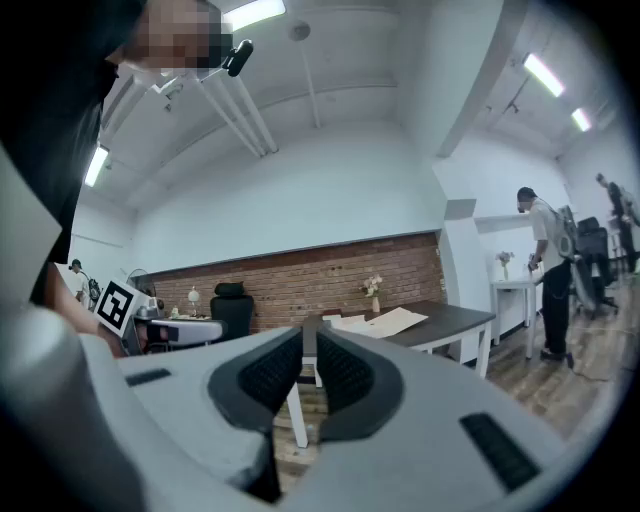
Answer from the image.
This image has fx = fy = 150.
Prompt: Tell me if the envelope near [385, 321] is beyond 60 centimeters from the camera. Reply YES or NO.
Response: YES

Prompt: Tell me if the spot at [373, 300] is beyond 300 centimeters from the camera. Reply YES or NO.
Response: NO

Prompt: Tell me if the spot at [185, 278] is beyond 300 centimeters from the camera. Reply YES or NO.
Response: NO

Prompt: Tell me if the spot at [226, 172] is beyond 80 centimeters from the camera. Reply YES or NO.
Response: YES

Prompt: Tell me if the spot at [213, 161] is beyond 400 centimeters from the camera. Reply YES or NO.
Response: NO

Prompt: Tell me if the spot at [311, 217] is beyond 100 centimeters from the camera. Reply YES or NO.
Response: YES

